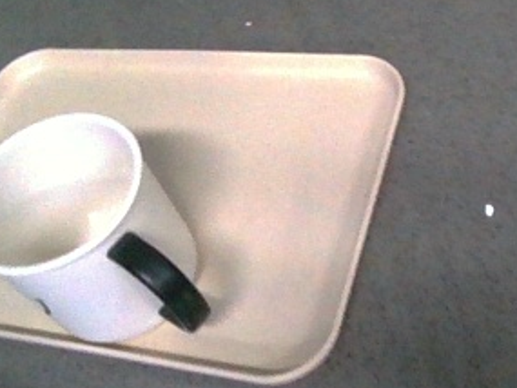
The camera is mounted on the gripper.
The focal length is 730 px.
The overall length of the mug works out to 12.0 cm.
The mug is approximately 8.0 cm in width.
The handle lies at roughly 34.3 cm from the camera.
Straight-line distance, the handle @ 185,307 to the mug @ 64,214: 10.2 cm.
